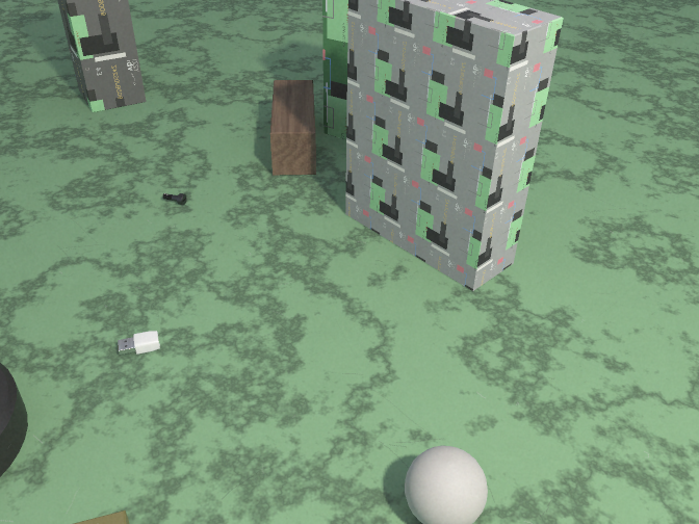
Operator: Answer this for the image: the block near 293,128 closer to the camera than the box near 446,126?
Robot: Nope
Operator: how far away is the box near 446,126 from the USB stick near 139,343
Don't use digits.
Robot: Twenty-nine centimetres
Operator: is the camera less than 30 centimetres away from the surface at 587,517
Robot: Nope
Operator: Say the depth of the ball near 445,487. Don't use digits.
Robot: Thirty-eight centimetres
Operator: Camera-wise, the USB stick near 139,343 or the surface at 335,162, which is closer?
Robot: The USB stick near 139,343
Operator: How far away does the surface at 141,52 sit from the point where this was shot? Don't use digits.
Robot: One hundred one centimetres
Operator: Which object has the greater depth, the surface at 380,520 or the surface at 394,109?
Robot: The surface at 394,109
